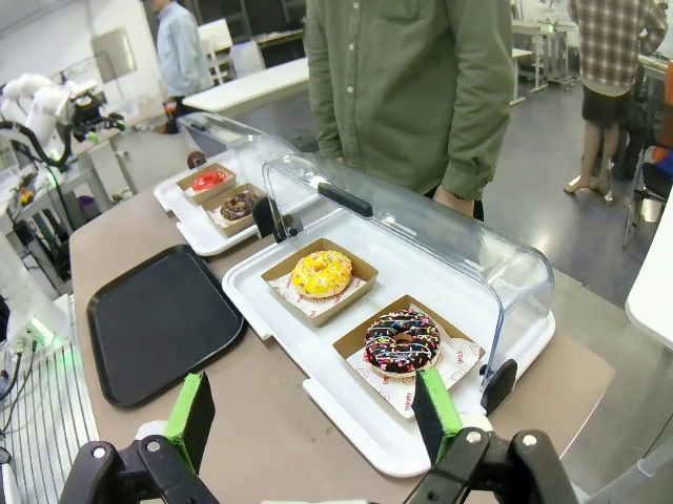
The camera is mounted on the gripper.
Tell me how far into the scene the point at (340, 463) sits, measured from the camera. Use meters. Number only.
0.377
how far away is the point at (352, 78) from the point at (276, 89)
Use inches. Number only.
49.9
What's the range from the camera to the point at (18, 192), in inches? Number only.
63.8
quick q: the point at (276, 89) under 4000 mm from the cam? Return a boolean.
True
